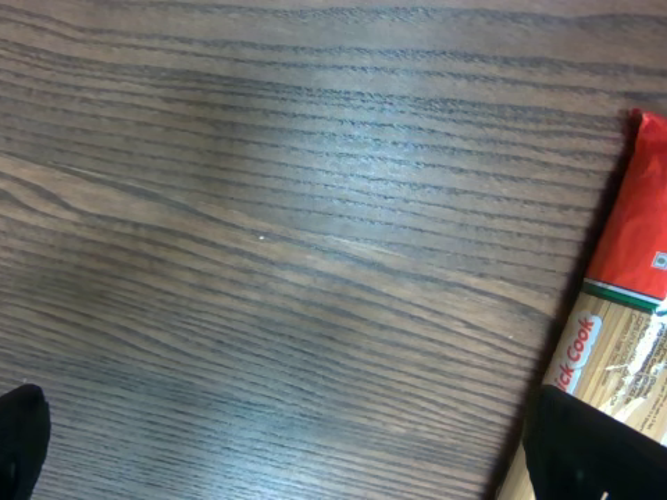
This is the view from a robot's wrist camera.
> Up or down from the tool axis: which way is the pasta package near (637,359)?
down
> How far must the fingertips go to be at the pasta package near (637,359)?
~15.2 centimeters
